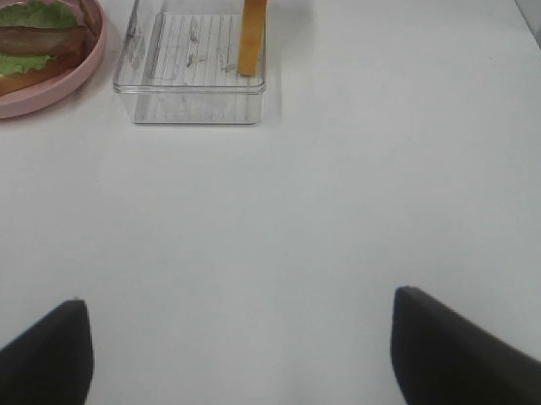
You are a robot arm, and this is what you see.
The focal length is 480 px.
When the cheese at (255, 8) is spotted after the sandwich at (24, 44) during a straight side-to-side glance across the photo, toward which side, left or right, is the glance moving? right
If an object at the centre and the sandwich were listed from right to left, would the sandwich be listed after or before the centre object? after
